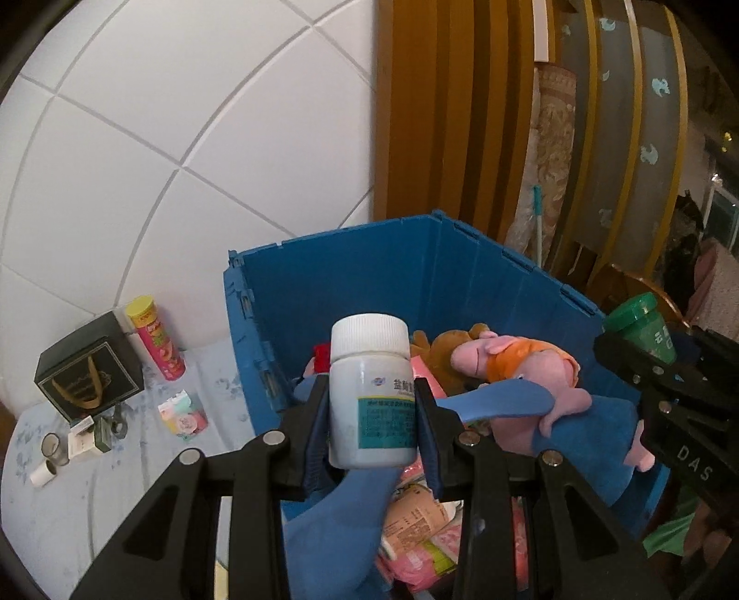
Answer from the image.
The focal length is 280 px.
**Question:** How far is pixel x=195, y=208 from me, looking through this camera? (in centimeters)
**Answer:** The depth is 49.4 centimeters.

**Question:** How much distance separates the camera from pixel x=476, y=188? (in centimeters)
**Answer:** It's about 66.1 centimeters away.

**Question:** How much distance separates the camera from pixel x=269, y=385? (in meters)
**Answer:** About 0.205 meters from the camera.

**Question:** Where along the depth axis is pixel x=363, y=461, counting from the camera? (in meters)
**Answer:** Roughly 0.085 meters.

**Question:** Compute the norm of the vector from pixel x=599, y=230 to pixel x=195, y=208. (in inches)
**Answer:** Best guess: 56.4 inches.

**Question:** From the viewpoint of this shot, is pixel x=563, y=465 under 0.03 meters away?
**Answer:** No

